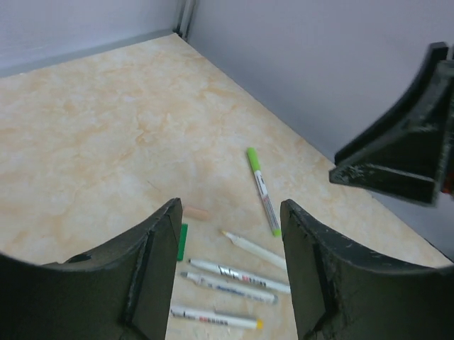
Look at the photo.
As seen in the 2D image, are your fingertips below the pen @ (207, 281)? no
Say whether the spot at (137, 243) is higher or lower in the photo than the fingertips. lower
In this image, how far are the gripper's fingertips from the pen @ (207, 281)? 18.0 cm
